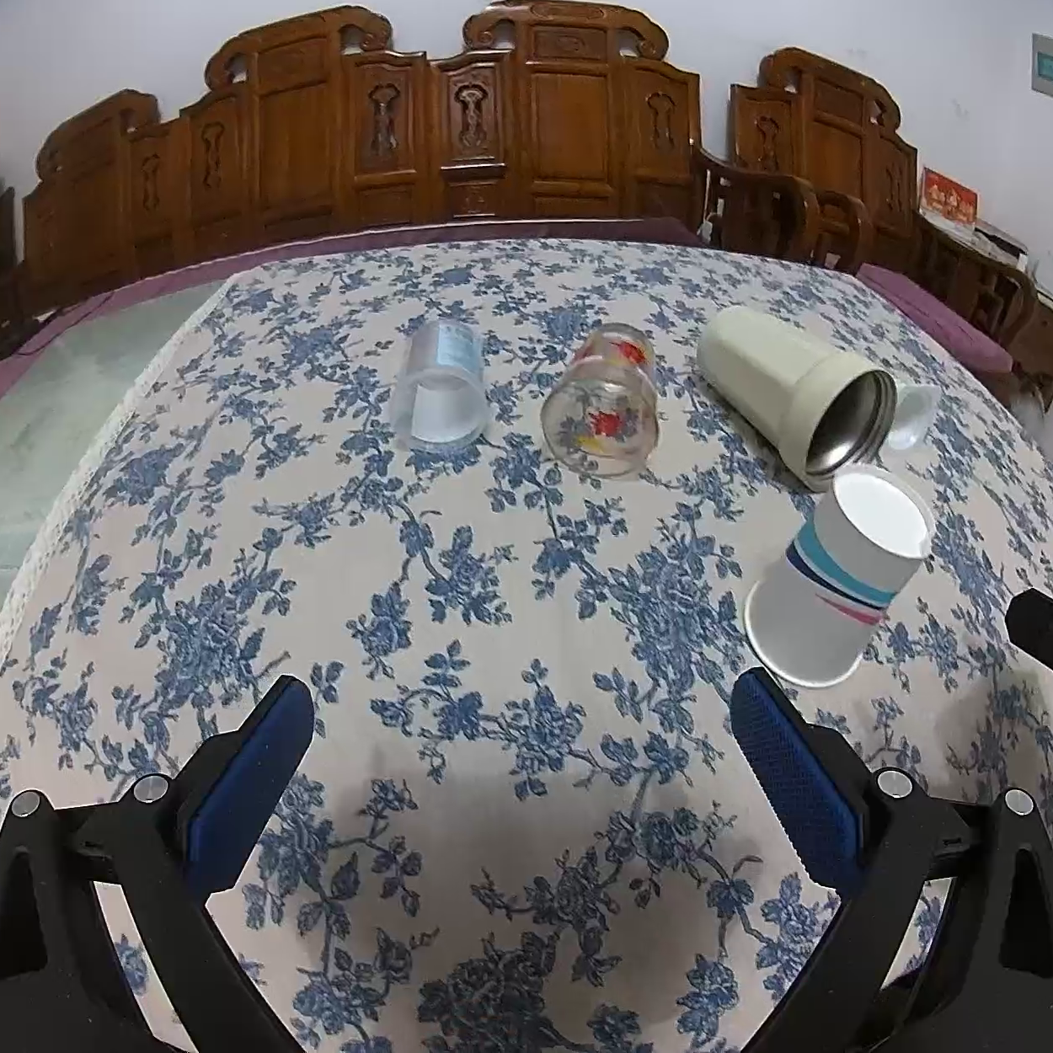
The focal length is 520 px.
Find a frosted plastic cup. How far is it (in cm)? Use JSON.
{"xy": [442, 412], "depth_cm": 29.8}
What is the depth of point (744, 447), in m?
0.33
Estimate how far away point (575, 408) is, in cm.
31.5
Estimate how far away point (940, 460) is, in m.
0.33
